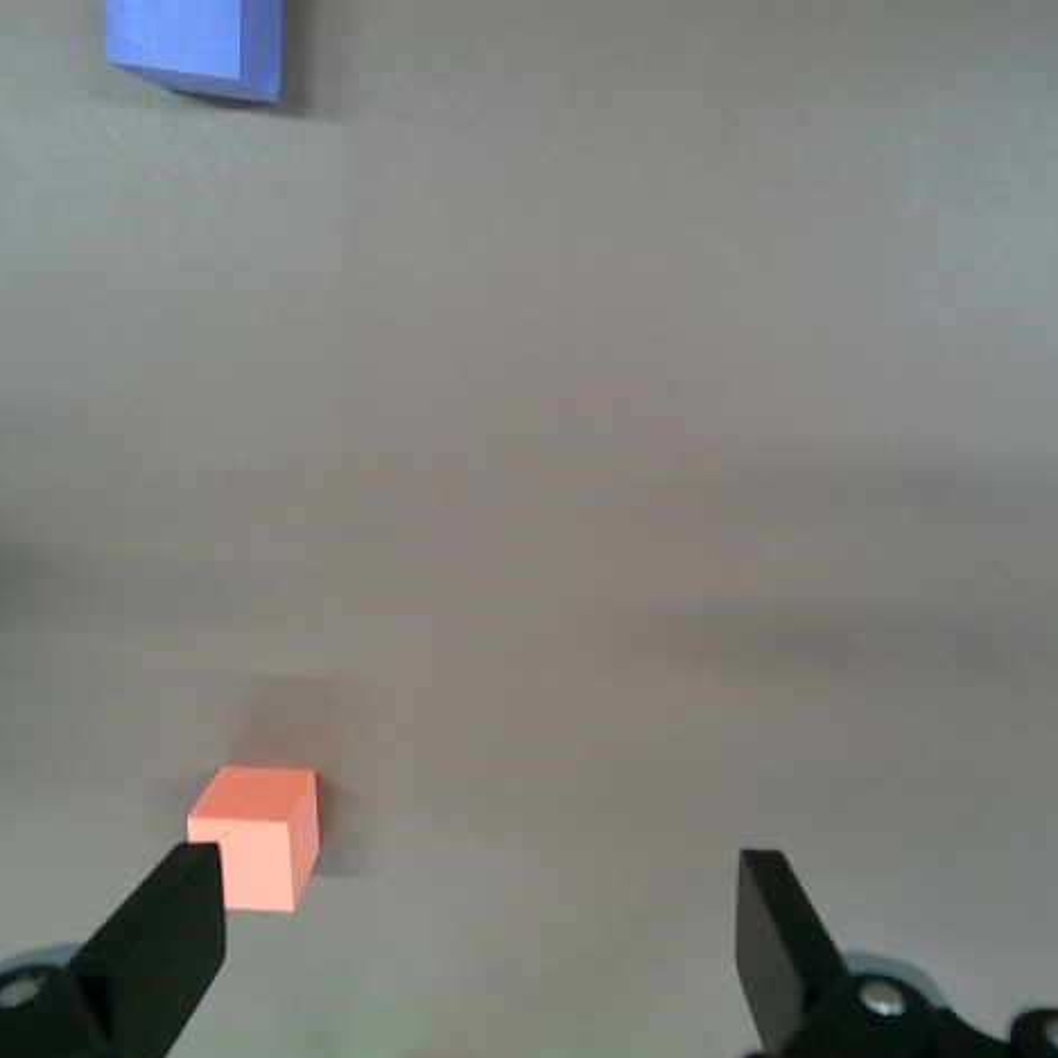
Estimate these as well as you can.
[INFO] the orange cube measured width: 81 mm
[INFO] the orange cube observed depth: 514 mm
